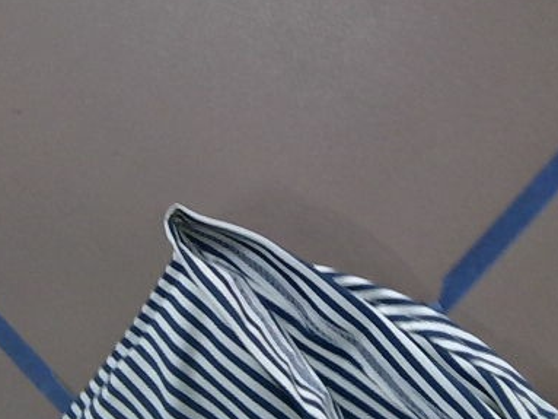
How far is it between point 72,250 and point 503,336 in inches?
5.96

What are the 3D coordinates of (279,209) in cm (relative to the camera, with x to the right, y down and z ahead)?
(0.0, 0.0, 23.2)

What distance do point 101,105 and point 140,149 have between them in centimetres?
2.3

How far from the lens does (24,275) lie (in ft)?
0.805

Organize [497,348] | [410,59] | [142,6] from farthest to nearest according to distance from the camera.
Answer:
[142,6]
[410,59]
[497,348]

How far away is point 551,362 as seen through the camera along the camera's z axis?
0.683ft

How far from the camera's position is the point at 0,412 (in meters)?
0.238

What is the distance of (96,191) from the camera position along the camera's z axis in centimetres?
24.5

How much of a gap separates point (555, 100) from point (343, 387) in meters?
0.115

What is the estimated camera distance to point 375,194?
8.93 inches

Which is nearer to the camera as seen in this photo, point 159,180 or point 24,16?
point 159,180

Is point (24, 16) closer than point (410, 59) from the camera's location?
No

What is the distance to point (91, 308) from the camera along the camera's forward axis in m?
0.238

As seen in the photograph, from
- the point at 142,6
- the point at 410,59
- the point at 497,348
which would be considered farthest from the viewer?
the point at 142,6

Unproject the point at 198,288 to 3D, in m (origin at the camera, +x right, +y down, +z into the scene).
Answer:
(-0.027, 0.026, 0.225)

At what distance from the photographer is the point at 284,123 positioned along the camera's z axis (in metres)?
0.237

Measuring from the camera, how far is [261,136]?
9.34 inches

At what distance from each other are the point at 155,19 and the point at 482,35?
0.116 meters

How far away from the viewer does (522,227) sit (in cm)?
21.6

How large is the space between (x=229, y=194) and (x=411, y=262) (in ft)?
0.218

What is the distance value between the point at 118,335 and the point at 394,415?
0.323 feet

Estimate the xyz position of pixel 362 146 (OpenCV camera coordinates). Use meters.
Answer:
(0.028, -0.021, 0.230)

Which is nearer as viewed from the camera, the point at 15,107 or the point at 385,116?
the point at 385,116
